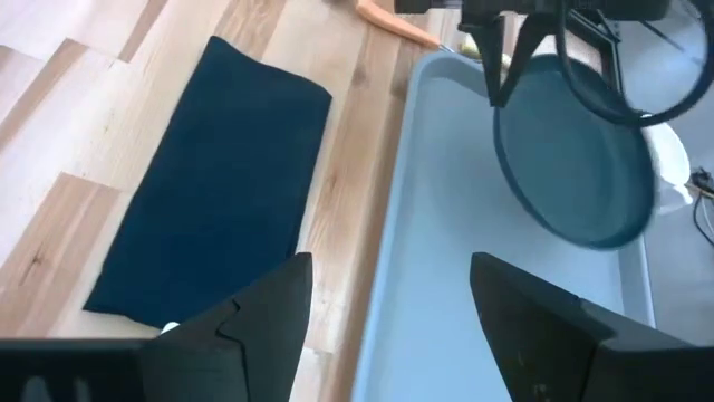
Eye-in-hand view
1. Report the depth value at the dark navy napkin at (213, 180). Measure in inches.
11.0 inches.
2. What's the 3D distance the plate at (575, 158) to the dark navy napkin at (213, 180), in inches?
13.0 inches.
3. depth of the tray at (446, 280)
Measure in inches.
13.5 inches.
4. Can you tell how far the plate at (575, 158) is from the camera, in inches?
13.6 inches.
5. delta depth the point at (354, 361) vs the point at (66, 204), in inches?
1.8 inches.
